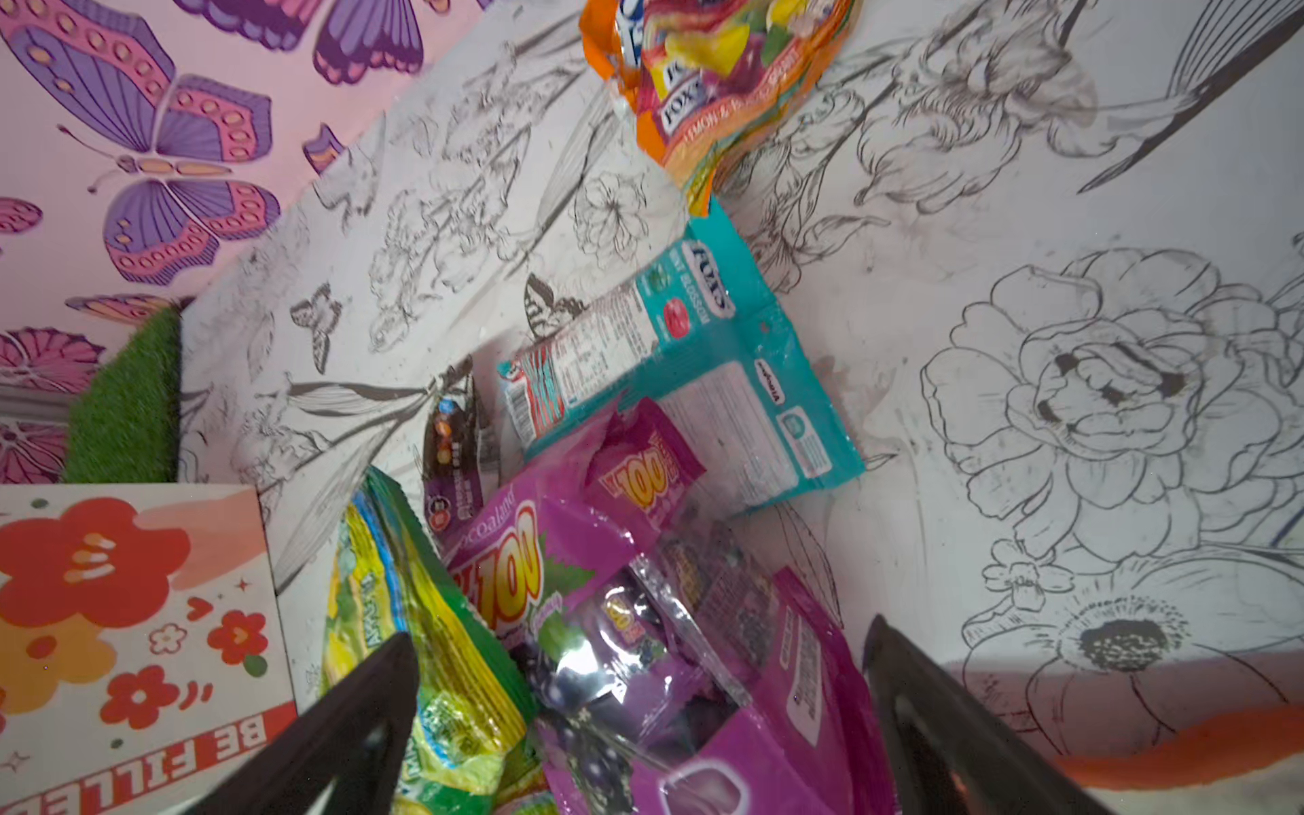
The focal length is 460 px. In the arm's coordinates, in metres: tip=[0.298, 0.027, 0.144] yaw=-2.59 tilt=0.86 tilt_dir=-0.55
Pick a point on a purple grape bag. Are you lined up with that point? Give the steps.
Purple grape bag: pixel (671, 634)
Going straight down, the gripper lands at: (728, 622)
Error right in the image ≈ -0.014 m
Error up in the image ≈ -0.003 m
Image right, in the arm's axes = (cos(yaw), sin(yaw)) = (cos(-2.59), sin(-2.59)) = (-0.852, -0.524)
Image up, in the arm's axes = (-sin(yaw), cos(yaw)) = (0.524, -0.852)
Move = error right × image right + error up × image up = -0.014 × (-0.852, -0.524) + (-0.003) × (0.524, -0.852) = (0.010, 0.010) m
New position = tip + move = (0.298, 0.027) + (0.010, 0.010) = (0.308, 0.037) m
Distance to move = √(0.010² + 0.010²) = 0.014 m
Lined up (within 0.02 m)? 0.014 < 0.02, so yes
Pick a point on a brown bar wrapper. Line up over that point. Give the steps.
Brown bar wrapper: pixel (450, 452)
Going straight down, the gripper lands at: (728, 622)
Error right in the image ≈ -0.181 m
Error up in the image ≈ 0.070 m
Image right, in the arm's axes = (cos(yaw), sin(yaw)) = (cos(-2.59), sin(-2.59)) = (-0.852, -0.524)
Image up, in the arm's axes = (-sin(yaw), cos(yaw)) = (0.524, -0.852)
Move = error right × image right + error up × image up = -0.181 × (-0.852, -0.524) + 0.070 × (0.524, -0.852) = (0.191, 0.035) m
New position = tip + move = (0.298, 0.027) + (0.191, 0.035) = (0.489, 0.062) m
Distance to move = √(0.191² + 0.035²) = 0.194 m
Lined up already (within 0.02 m)? 0.194 ≥ 0.02, so no
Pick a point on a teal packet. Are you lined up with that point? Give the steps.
Teal packet: pixel (705, 366)
Going straight down, the gripper lands at: (728, 622)
Error right in the image ≈ -0.016 m
Error up in the image ≈ 0.093 m
Image right, in the arm's axes = (cos(yaw), sin(yaw)) = (cos(-2.59), sin(-2.59)) = (-0.852, -0.524)
Image up, in the arm's axes = (-sin(yaw), cos(yaw)) = (0.524, -0.852)
Move = error right × image right + error up × image up = -0.016 × (-0.852, -0.524) + 0.093 × (0.524, -0.852) = (0.062, -0.071) m
New position = tip + move = (0.298, 0.027) + (0.062, -0.071) = (0.360, -0.044) m
Distance to move = √(0.062² + (-0.071)²) = 0.094 m
Lined up (within 0.02 m)? 0.094 ≥ 0.02, so no
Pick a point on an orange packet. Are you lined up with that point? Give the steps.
Orange packet: pixel (712, 85)
Going straight down, the gripper lands at: (728, 622)
Error right in the image ≈ 0.000 m
Error up in the image ≈ 0.211 m
Image right, in the arm's axes = (cos(yaw), sin(yaw)) = (cos(-2.59), sin(-2.59)) = (-0.852, -0.524)
Image up, in the arm's axes = (-sin(yaw), cos(yaw)) = (0.524, -0.852)
Move = error right × image right + error up × image up = 0.000 × (-0.852, -0.524) + 0.211 × (0.524, -0.852) = (0.111, -0.180) m
New position = tip + move = (0.298, 0.027) + (0.111, -0.180) = (0.409, -0.153) m
Distance to move = √(0.111² + (-0.180)²) = 0.211 m
Lined up (within 0.02 m)? 0.211 ≥ 0.02, so no
